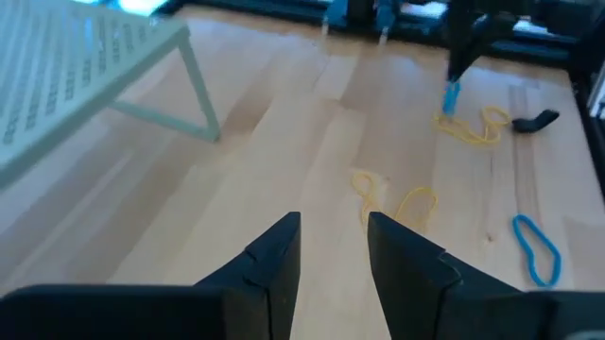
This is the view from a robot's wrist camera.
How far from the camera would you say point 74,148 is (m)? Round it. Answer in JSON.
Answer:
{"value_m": 0.39}
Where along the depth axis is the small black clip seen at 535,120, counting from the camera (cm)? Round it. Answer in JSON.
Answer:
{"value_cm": 40}
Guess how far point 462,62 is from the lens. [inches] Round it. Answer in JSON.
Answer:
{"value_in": 14}
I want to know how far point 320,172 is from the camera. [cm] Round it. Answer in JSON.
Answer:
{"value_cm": 37}
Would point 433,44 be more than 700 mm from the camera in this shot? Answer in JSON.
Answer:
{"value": false}
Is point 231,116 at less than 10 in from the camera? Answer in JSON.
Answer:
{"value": false}
